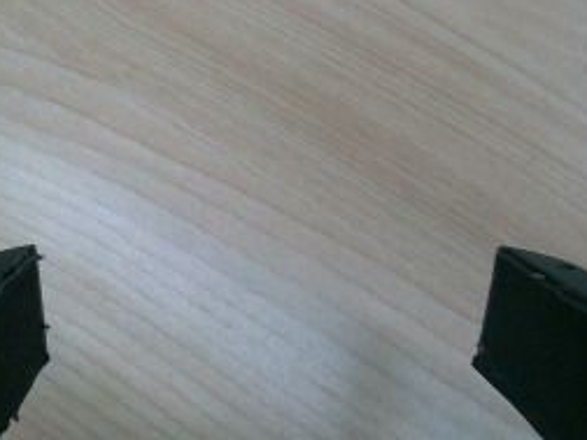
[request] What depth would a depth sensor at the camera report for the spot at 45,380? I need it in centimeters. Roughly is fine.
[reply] I'd estimate 12 centimeters.
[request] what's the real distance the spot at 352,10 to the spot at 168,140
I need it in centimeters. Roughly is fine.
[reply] Straight line: 8 centimeters.
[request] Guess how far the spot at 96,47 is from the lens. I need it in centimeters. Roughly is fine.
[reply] I'd say 16 centimeters.
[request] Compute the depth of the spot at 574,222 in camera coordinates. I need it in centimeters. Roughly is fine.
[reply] I'd say 16 centimeters.
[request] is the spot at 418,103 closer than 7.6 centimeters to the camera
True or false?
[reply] false
